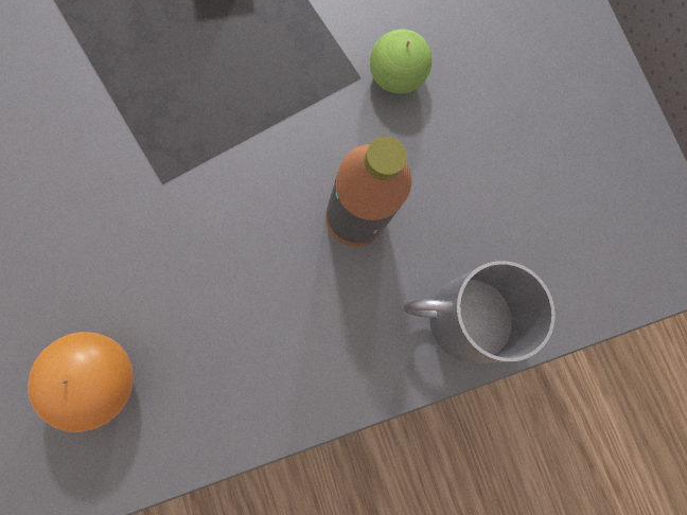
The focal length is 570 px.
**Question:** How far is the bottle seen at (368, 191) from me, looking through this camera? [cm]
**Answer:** 44.6

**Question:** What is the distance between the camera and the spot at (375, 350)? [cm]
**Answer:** 56.4

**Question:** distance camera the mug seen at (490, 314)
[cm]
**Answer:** 58.0

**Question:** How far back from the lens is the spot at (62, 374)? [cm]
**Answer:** 45.4

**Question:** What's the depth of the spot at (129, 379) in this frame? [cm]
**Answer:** 49.0

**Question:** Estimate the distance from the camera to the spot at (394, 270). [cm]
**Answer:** 58.2

